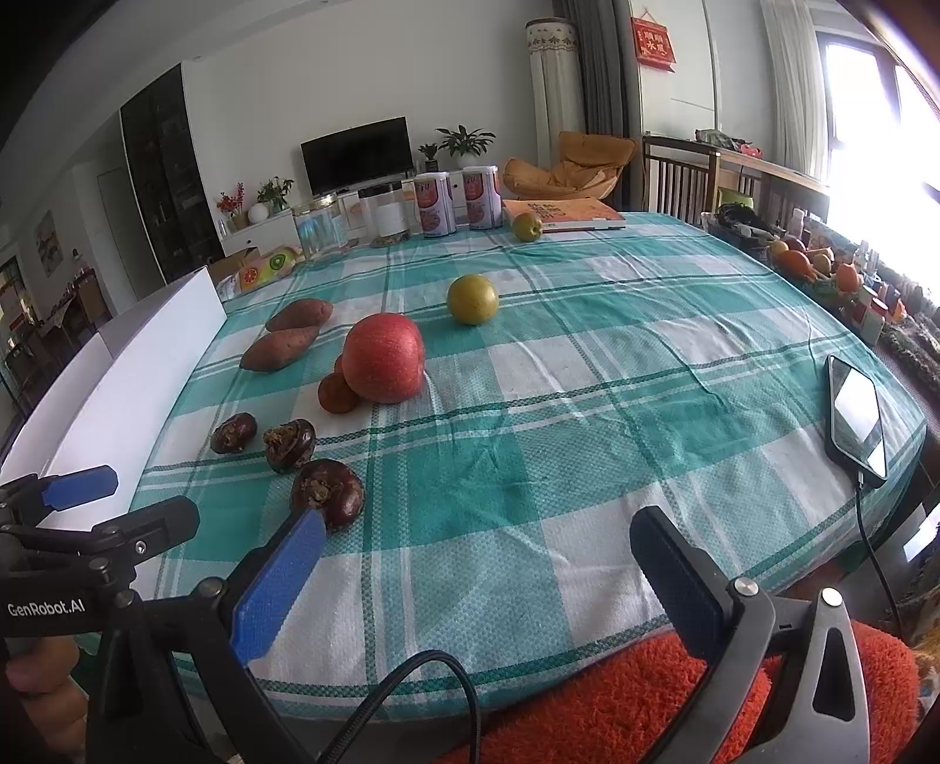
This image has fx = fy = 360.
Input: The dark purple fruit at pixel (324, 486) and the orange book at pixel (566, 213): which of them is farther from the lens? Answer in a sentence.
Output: Between the dark purple fruit at pixel (324, 486) and the orange book at pixel (566, 213), the object deeper in the scene is the orange book.
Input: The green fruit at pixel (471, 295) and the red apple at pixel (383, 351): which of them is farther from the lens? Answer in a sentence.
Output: Between the green fruit at pixel (471, 295) and the red apple at pixel (383, 351), the object deeper in the scene is the green fruit.
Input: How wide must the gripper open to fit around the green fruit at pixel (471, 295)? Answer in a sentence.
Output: The physical width of the green fruit at pixel (471, 295) comes out to 4.9 centimetres.
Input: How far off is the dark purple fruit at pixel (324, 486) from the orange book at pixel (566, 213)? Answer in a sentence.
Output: The actual distance between the orange book at pixel (566, 213) and the dark purple fruit at pixel (324, 486) is close to 60.7 centimetres.
